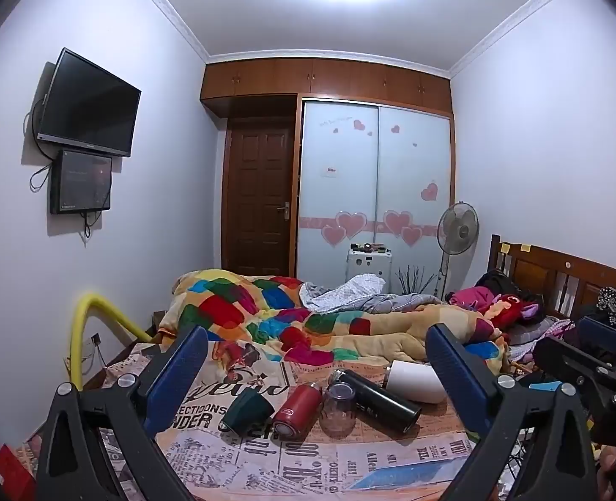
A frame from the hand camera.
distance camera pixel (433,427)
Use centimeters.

The camera is 38.7 cm from pixel (433,427).

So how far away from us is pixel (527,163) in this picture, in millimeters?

1159 mm, roughly.

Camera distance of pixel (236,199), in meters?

Pixel (236,199) sits about 2.982 m away.

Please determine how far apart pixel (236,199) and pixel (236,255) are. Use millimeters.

Straight line: 679 mm.

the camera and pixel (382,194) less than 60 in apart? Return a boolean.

false

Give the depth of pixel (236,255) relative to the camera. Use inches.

About 122.0 in from the camera.

